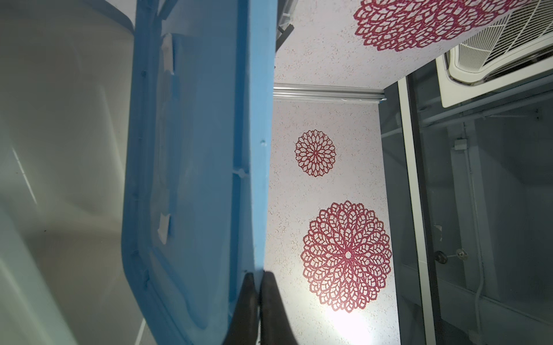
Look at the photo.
Prompt: Where along the depth axis is pixel (130,111), counting from the camera?
Response: Depth: 203 mm.

Prompt: depth of pixel (266,155)
Response: I'd estimate 86 mm.

Prompt: How far do you reckon pixel (130,111) is from pixel (340,163)?
Response: They're about 728 mm apart.

